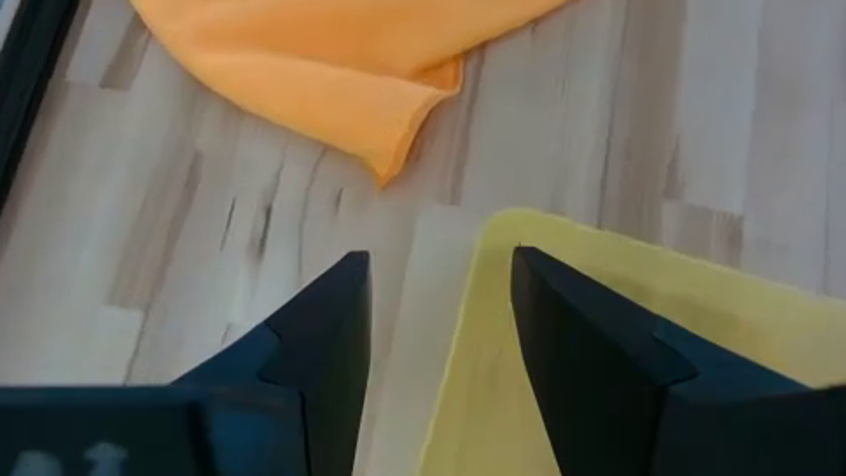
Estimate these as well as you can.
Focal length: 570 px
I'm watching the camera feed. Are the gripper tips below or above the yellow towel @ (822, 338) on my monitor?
above
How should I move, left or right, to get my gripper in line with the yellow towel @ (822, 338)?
right
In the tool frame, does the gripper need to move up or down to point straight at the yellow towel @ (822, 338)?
down
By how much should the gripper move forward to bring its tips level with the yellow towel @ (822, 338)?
approximately 0.149 meters
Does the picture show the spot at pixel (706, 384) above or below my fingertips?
below
